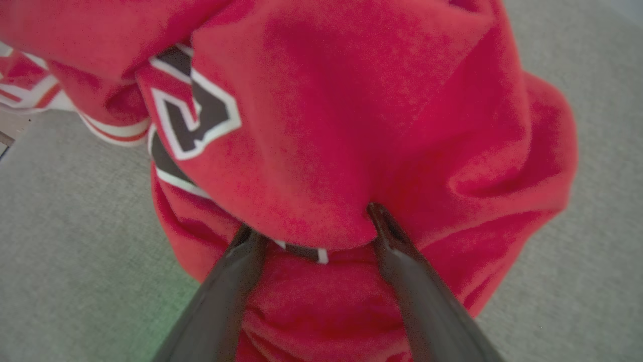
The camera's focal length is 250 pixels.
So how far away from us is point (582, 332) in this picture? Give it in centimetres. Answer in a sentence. In camera coordinates, point (582, 332) has a depth of 11.1 centimetres.
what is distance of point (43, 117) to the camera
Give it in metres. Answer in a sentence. The camera sees point (43, 117) at a depth of 0.128 metres.
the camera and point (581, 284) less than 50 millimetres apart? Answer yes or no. No.
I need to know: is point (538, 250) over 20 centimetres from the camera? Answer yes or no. No.
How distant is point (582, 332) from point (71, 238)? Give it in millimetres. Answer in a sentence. The actual distance between point (71, 238) and point (582, 332) is close to 246 millimetres.
